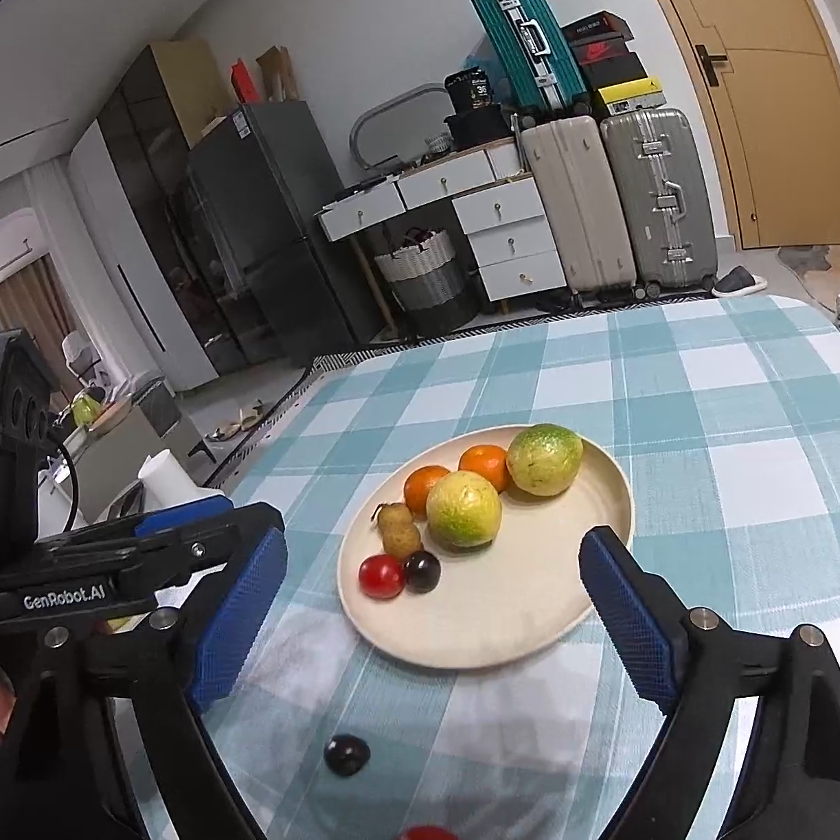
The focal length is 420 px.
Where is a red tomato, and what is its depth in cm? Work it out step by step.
Pixel: (380, 571)
Edges: (358, 576), (404, 576)
Apparent size = 404 - 358 = 46 px
Real size ≈ 2.9 cm
Distance from the camera = focal length * real size / apparent size = 420 * 2.9 / 46 = 26.5 cm
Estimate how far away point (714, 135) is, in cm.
129.8
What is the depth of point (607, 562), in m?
0.096
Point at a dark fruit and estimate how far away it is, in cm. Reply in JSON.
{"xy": [422, 569], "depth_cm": 25.4}
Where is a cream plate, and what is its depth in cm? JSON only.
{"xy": [507, 599], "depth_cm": 23.4}
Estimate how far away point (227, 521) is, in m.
0.149
